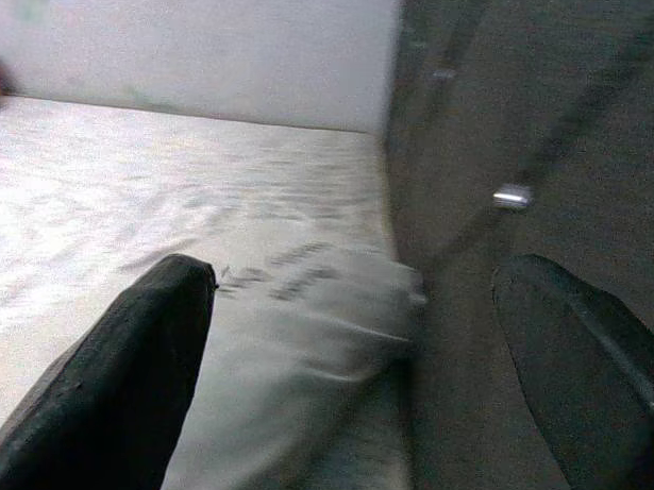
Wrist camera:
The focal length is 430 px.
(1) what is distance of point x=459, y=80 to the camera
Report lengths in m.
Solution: Its depth is about 0.452 m.
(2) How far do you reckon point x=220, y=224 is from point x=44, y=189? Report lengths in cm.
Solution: approx 40.9 cm
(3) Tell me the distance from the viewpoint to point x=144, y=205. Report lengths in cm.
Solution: 89.7 cm, roughly.
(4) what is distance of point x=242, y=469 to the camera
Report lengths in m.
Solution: Its depth is about 0.338 m.
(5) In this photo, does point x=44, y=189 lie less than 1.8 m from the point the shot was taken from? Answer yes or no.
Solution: yes
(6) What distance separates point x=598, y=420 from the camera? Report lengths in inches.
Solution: It's about 2.7 in away.
